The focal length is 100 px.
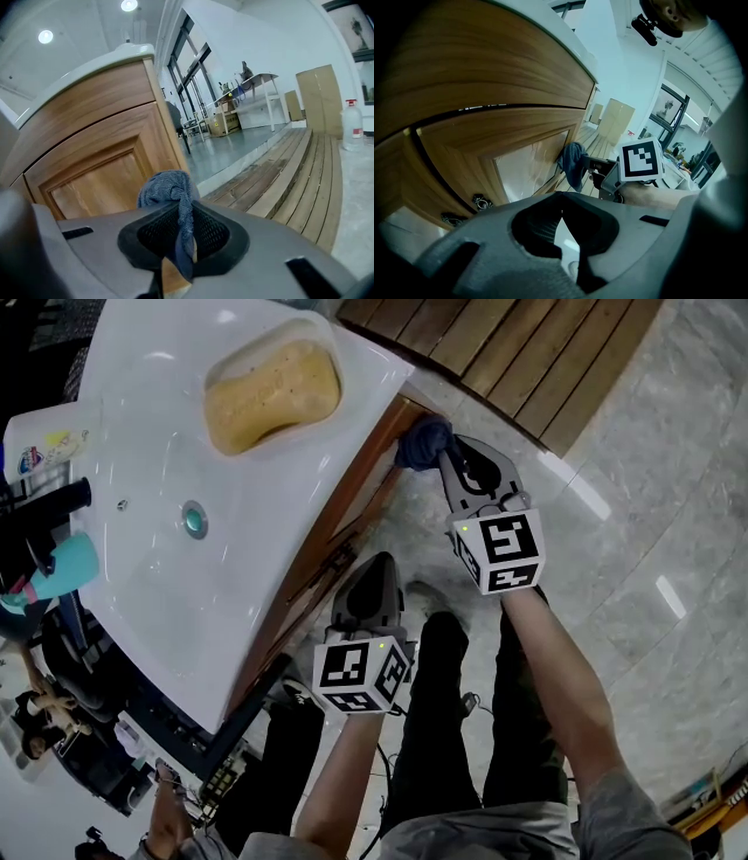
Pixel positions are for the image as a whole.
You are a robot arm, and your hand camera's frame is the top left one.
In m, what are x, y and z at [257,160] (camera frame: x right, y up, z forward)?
(0.616, -0.094, 0.769)

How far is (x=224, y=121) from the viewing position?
1997 mm

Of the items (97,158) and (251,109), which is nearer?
(97,158)

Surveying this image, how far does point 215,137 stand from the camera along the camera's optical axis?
2180 mm

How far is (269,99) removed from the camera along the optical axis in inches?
40.26

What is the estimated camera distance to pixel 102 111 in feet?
0.34

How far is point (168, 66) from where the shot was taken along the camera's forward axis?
504.7 centimetres

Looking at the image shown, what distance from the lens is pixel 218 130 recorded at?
82.18 inches

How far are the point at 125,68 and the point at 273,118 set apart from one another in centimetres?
203.9

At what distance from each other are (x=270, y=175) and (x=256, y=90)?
5.518 feet

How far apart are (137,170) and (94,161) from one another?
0.197ft

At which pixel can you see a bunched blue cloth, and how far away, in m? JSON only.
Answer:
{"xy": [168, 189], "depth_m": 0.104}

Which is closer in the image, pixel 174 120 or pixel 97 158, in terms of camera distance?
pixel 97 158

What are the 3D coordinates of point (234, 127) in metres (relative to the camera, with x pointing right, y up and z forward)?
(1.059, 0.509, 2.118)

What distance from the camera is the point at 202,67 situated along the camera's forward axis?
2.95m

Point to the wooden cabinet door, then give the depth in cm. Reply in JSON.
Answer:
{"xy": [99, 178], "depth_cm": 10.9}

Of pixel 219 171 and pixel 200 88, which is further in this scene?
pixel 200 88

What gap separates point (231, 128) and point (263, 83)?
118.8 centimetres

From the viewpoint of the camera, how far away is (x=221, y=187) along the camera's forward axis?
62.6cm
